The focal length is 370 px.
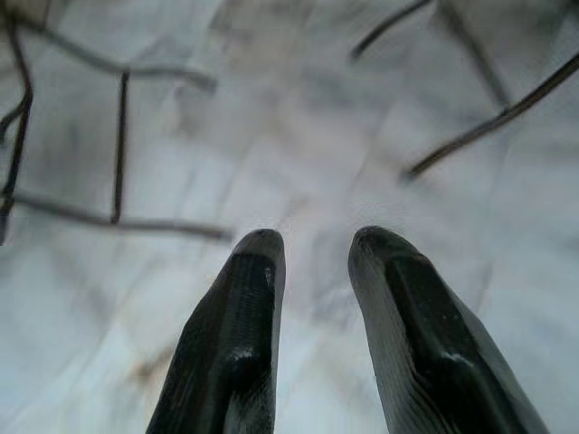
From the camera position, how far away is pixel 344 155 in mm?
873

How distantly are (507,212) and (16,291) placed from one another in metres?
1.15

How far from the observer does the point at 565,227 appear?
0.80 meters

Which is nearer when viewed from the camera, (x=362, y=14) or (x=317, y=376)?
(x=317, y=376)

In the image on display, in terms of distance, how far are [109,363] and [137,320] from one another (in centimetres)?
10.1

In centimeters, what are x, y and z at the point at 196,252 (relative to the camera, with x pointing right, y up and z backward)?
(-21.8, -8.1, -83.2)

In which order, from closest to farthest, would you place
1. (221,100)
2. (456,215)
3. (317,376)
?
(317,376) < (456,215) < (221,100)

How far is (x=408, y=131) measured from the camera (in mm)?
875

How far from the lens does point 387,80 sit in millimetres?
944

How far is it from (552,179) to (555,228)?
0.368 feet

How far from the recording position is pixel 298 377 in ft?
2.25

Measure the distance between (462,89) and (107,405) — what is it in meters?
1.07

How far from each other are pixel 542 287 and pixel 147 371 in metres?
0.84

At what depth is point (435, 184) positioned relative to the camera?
83.0cm

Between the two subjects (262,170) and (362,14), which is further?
(362,14)

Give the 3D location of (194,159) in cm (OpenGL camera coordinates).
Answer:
(-24.9, 14.5, -93.4)

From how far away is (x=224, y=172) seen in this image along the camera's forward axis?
2.963ft

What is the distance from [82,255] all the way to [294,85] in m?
0.68

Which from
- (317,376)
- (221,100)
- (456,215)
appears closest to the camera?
(317,376)

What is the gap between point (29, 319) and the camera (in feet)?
2.77

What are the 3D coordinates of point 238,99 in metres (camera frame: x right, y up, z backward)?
(-0.150, 0.320, -1.001)

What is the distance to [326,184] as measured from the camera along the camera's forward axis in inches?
33.52

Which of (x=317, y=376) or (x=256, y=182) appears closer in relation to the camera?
(x=317, y=376)
